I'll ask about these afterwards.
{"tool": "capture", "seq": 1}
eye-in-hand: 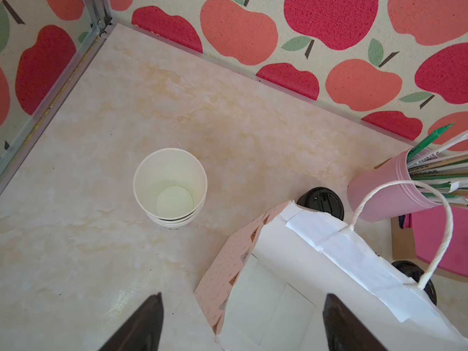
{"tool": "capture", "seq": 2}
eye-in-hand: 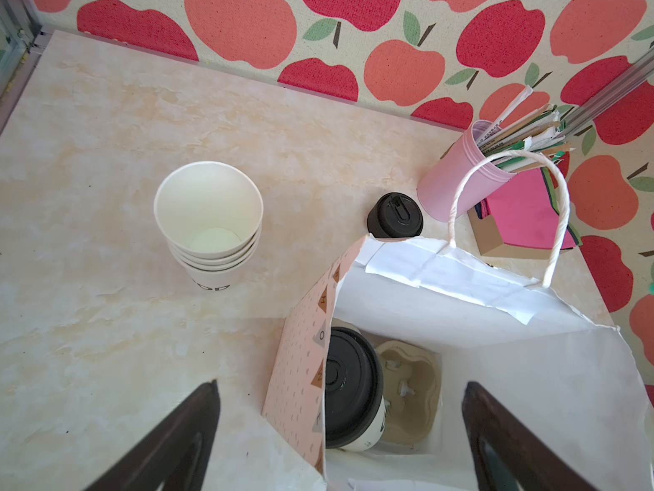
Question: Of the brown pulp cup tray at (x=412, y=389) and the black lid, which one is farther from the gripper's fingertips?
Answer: The brown pulp cup tray.

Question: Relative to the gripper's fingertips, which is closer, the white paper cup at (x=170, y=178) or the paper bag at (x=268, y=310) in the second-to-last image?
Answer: The white paper cup.

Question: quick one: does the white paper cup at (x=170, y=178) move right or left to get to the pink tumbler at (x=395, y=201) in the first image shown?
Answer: Right.

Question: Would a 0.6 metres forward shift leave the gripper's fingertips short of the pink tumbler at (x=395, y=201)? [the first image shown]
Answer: No.

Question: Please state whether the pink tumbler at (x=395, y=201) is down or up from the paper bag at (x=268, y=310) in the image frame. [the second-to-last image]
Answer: Up.

